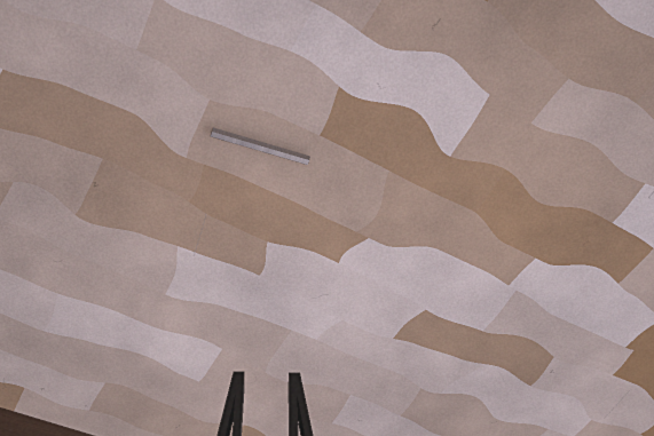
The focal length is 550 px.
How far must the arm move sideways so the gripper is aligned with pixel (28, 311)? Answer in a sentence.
Centering the tool tip on pixel (28, 311) calls for a sideways translation of 109 millimetres to the left.

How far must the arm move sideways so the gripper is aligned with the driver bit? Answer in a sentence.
Centering the tool tip on the driver bit calls for a sideways translation of 4 millimetres to the left.

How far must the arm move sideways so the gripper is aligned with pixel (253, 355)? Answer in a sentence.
Centering the tool tip on pixel (253, 355) calls for a sideways translation of 9 millimetres to the left.

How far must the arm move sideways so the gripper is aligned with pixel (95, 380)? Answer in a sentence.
Centering the tool tip on pixel (95, 380) calls for a sideways translation of 86 millimetres to the left.

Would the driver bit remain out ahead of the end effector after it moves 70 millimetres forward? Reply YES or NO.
YES.

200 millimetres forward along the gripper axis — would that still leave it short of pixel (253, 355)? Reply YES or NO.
NO.

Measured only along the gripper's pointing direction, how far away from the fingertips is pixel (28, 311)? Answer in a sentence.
In the gripper's forward direction, the gap from the tips to pixel (28, 311) measures 95 millimetres.

